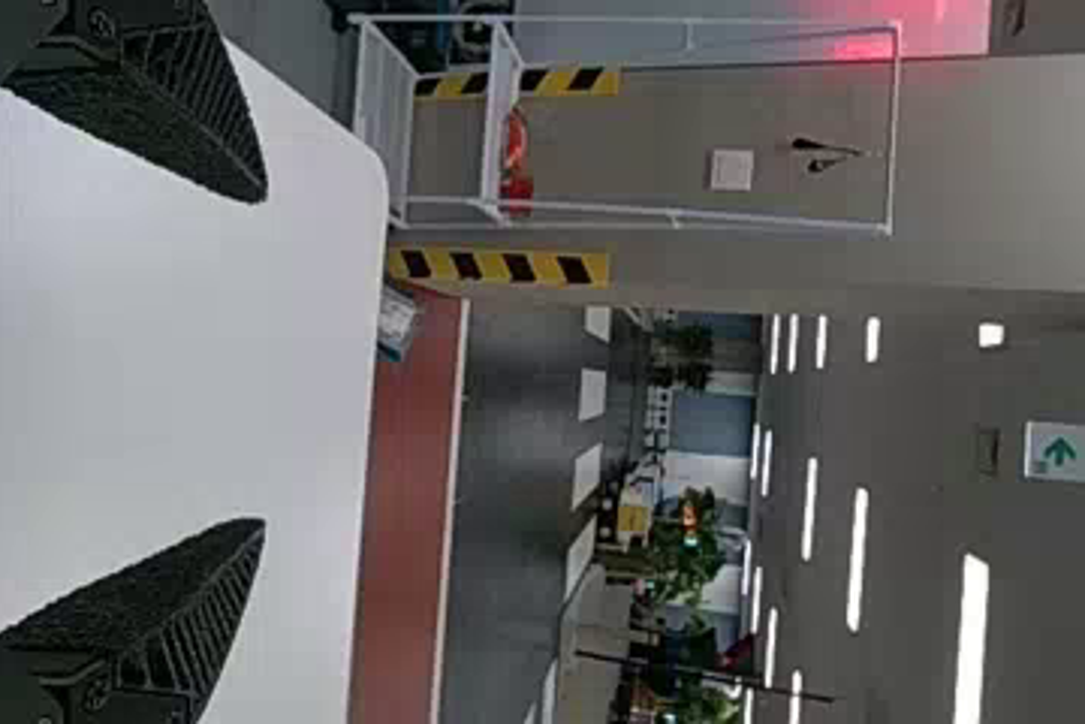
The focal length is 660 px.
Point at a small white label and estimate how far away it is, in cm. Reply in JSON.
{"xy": [1059, 460], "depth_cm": 256.7}
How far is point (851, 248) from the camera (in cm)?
193.6
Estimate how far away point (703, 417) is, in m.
11.346
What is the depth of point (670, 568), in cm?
877.1
